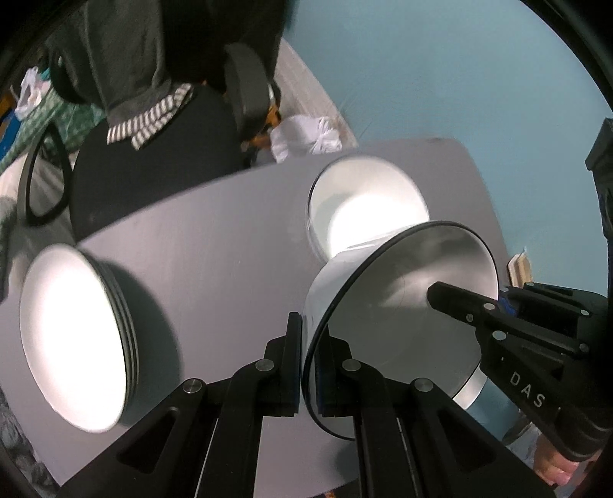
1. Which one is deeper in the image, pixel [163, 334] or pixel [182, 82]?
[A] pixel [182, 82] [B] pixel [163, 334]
A
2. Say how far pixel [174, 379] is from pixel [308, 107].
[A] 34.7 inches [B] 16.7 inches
A
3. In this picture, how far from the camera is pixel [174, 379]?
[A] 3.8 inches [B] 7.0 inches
B
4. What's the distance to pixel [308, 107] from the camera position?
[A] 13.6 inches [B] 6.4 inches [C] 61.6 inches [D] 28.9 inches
D
